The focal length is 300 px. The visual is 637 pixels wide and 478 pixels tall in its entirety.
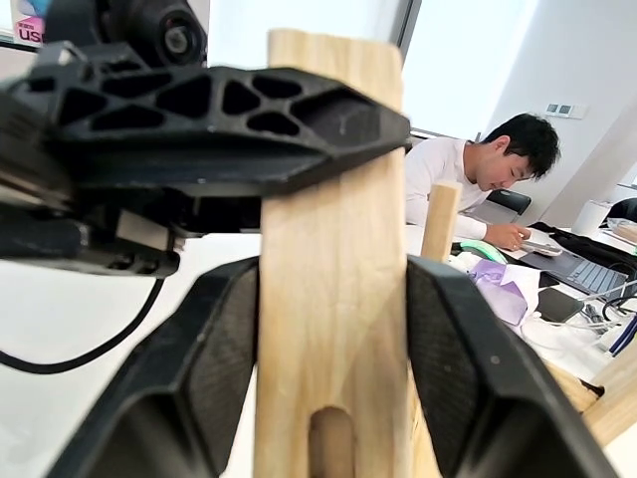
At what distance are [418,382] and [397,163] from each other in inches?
2.40

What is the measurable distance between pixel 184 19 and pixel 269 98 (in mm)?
77

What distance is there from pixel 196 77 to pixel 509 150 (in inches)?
42.12

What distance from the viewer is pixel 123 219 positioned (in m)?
0.086

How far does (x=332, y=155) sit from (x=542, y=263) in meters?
1.064

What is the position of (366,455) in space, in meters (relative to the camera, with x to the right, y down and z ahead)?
(0.012, 0.053, 0.080)

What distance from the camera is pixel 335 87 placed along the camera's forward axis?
0.074m

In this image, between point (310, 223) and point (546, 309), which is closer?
point (310, 223)

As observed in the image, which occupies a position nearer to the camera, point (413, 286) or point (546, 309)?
point (413, 286)

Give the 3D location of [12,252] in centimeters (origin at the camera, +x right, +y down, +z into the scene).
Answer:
(-7.7, 0.0, 7.4)

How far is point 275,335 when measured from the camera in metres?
0.082

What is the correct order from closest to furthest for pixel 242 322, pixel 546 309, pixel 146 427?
pixel 146 427 → pixel 242 322 → pixel 546 309

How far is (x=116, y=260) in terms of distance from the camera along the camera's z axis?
3.29 inches

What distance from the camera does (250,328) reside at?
3.21 inches

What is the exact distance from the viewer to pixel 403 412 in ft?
0.266

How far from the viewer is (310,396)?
8.1 cm

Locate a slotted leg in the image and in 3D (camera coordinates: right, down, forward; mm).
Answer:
[328, 248], at (2, -1, 86)

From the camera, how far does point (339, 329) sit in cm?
8.3
